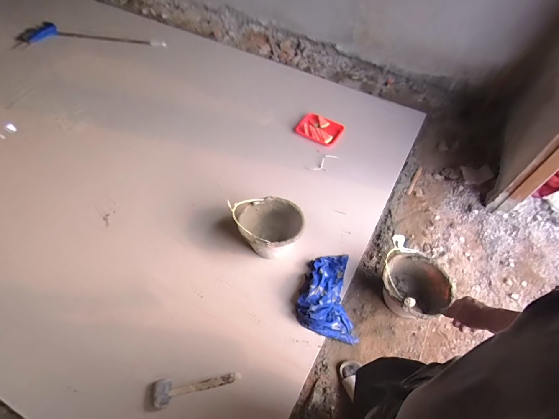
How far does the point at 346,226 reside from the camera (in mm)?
1514

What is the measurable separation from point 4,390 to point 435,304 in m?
1.67

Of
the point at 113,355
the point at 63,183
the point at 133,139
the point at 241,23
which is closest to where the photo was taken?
the point at 113,355

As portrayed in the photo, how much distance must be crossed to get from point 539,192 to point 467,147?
426mm

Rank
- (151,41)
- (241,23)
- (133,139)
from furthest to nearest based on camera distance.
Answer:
(241,23), (151,41), (133,139)

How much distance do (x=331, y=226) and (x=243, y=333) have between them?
0.64 metres

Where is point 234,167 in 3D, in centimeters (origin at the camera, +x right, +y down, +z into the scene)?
(-24.5, -23.0, 176.1)

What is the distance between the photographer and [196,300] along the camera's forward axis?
1304 millimetres

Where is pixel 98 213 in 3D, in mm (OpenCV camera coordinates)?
(-881, 25, 1567)

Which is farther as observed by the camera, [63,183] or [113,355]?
[63,183]

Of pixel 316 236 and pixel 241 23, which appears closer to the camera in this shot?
pixel 316 236

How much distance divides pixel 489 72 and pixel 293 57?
53.29 inches

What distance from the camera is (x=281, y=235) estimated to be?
1.48 m

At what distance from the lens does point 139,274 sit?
4.483ft

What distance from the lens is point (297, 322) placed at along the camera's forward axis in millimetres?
1255

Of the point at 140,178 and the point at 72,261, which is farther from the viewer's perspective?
the point at 140,178

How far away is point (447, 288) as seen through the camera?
118.7 cm

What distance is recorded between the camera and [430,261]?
1.21 m

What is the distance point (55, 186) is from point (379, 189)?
66.05 inches

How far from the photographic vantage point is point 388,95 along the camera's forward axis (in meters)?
2.19

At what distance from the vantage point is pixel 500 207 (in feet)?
4.88

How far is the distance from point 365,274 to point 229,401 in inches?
29.94

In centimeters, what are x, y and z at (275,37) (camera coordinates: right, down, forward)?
(-2.3, -135.5, 250.8)
